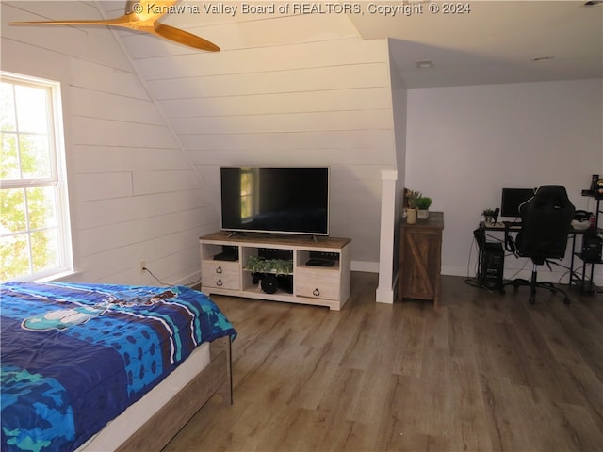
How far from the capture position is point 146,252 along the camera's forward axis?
3.93 metres

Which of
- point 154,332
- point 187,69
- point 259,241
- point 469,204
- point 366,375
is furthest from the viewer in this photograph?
point 469,204

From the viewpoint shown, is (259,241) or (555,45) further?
(259,241)

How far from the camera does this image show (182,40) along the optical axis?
1992 millimetres

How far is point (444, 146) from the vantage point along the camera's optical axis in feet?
16.1

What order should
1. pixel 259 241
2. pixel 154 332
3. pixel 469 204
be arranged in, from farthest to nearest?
pixel 469 204
pixel 259 241
pixel 154 332

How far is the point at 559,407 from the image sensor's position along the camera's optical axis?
2404 millimetres

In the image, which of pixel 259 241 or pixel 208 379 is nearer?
pixel 208 379

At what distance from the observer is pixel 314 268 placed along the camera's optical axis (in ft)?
13.1

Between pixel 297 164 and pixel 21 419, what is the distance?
11.1 feet

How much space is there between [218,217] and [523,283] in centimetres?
343

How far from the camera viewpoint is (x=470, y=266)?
16.6 ft

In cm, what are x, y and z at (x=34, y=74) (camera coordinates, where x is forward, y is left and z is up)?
(274, 172, 97)

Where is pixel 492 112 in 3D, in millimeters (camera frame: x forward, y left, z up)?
(4723, -2115, 1259)

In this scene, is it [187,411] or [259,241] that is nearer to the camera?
[187,411]

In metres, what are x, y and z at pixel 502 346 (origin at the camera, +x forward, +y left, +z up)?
(3.18, -1.50, -0.90)

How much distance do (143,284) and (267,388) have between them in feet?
6.02

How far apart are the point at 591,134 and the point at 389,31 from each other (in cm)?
303

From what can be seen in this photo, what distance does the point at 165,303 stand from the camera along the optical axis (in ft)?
6.98

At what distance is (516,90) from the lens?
462cm

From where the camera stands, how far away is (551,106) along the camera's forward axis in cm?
455

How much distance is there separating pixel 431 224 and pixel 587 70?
2029 millimetres

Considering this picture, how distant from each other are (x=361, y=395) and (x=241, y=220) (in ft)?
7.56
